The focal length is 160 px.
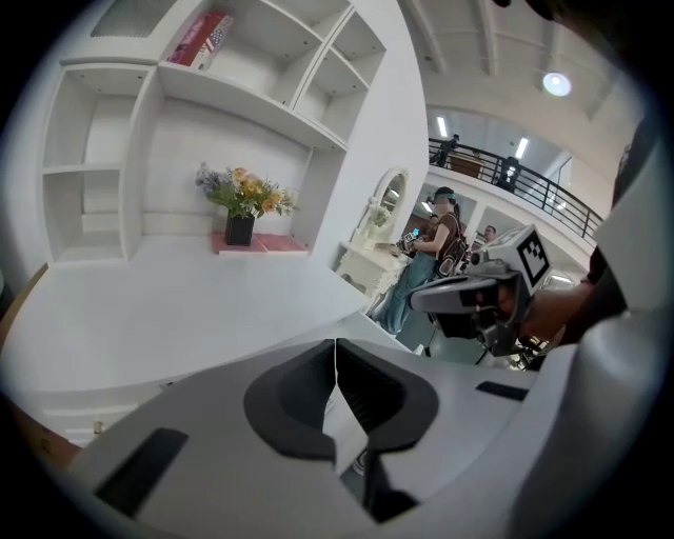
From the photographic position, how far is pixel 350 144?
0.567 m

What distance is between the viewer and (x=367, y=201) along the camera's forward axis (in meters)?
1.257

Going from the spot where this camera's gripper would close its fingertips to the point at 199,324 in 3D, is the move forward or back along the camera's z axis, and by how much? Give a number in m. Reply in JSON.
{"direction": "forward", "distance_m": 0.128}

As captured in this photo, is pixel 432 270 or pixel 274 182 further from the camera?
pixel 432 270

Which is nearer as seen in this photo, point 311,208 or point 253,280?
point 253,280

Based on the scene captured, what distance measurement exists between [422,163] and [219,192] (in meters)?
2.267

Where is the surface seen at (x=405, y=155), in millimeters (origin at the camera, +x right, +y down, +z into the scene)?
(713, -1122, 1331)

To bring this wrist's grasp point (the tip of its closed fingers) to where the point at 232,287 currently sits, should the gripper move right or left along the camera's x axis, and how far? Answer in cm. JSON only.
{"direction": "left", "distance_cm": 27.4}

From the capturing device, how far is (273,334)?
0.980 feet

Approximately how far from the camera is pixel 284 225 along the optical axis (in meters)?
0.828

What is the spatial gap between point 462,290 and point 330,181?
674 mm

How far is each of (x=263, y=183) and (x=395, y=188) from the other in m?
1.474

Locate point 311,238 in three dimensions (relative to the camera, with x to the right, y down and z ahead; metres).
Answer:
(-0.116, -0.135, 0.753)

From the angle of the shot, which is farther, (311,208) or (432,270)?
(432,270)

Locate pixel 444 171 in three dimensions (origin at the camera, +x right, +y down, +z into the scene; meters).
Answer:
(2.751, -2.395, 3.163)

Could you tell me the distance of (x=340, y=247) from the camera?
1.316 meters

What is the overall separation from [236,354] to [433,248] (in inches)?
55.73

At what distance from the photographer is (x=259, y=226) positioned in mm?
722

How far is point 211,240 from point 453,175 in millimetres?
4721

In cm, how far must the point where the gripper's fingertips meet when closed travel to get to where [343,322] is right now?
51.5

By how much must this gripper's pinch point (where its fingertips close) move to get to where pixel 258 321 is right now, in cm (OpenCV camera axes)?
(-17.2, 6.6, 20.2)

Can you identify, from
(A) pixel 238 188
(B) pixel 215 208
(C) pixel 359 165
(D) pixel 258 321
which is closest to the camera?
(D) pixel 258 321

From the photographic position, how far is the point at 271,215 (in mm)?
739

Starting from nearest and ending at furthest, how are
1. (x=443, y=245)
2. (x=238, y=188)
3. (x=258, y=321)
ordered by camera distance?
(x=258, y=321)
(x=238, y=188)
(x=443, y=245)

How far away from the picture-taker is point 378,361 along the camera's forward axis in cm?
7.7

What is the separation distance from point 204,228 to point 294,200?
0.456 m

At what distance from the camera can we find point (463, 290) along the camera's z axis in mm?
133
